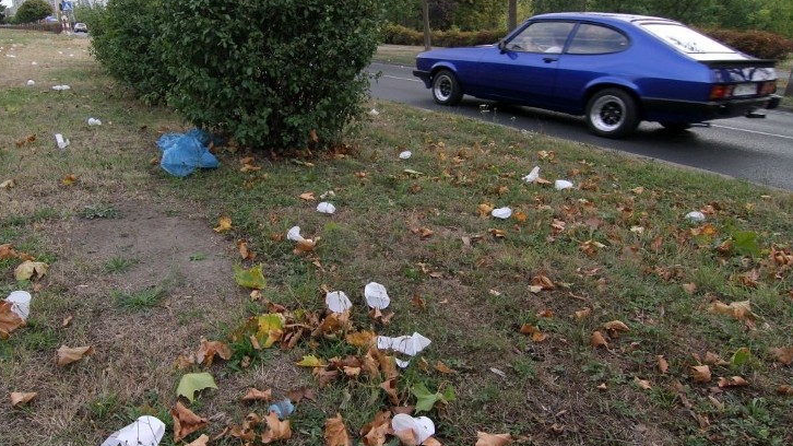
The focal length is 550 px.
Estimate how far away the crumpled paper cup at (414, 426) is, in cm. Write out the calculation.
Endpoints: (391, 426), (435, 432)
Real size ≈ 15.8 cm
Apparent size = √((435 - 391)² + (432 - 426)²) = 44 px
Distance from the camera = focal length · real size / apparent size = 550 · 15.8 / 44 = 197.5 cm
